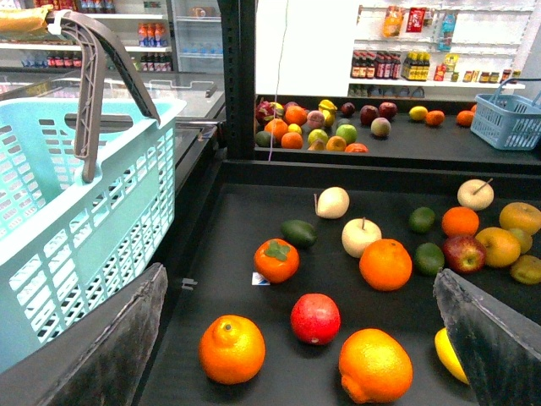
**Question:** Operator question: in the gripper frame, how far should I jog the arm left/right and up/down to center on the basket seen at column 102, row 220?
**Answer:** Left: 17.8 cm; down: 11.3 cm.

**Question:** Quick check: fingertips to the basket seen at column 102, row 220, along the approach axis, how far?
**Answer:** ~21.0 cm.

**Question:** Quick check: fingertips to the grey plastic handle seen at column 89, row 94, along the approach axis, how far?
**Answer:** ~21.1 cm.

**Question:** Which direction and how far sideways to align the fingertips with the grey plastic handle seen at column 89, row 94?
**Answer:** Left: 15.9 cm.

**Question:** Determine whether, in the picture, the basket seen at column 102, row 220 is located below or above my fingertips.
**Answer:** Above.

